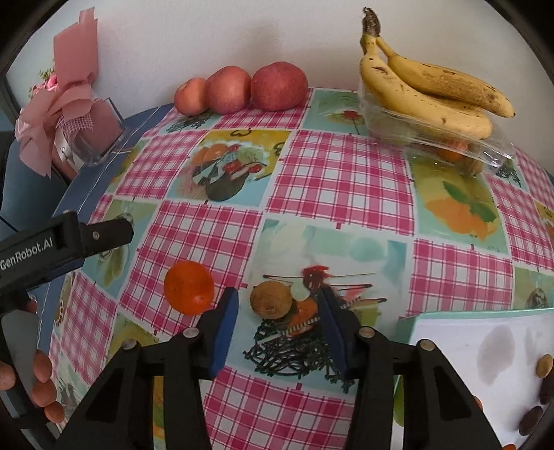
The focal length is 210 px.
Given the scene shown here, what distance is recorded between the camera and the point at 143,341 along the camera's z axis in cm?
14.5

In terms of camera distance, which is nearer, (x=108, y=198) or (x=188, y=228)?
(x=188, y=228)

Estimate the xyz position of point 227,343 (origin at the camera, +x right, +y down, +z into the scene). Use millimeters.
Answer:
(-21, 45, 82)

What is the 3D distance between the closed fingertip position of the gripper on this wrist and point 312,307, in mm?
28

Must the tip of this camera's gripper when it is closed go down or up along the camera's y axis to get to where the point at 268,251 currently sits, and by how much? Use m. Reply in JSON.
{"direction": "up", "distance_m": 0.026}

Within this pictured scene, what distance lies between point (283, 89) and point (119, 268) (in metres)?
0.284

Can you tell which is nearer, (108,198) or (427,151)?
(427,151)

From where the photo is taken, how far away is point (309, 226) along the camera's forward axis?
0.162 metres

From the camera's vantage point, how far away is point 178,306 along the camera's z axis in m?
0.130

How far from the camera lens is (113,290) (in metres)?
0.174

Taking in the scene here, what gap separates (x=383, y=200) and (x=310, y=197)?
6.2 centimetres

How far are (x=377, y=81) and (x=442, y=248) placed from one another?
0.494 ft

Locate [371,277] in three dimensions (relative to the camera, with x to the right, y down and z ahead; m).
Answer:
(0.067, 0.028, 0.138)

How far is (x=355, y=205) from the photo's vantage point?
16.1 cm

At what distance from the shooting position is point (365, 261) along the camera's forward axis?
14.3cm

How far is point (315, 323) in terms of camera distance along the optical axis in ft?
0.440

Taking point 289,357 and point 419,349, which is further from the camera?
point 289,357

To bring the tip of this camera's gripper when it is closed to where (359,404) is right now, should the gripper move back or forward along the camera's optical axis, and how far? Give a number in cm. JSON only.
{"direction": "back", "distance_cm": 8.6}

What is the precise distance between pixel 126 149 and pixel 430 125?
0.470 meters

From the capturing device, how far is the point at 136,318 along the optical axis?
0.156m

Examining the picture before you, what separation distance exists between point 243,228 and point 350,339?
0.124 m

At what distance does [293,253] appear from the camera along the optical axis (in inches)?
6.17

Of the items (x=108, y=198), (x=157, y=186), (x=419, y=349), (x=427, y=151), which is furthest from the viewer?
(x=108, y=198)

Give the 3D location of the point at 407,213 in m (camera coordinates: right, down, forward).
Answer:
(0.106, -0.020, 0.148)

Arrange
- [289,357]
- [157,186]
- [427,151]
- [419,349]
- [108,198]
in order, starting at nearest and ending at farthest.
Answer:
1. [419,349]
2. [289,357]
3. [427,151]
4. [157,186]
5. [108,198]

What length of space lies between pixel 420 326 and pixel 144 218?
0.276m

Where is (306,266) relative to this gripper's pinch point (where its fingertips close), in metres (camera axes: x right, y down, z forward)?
(0.021, -0.016, 0.022)
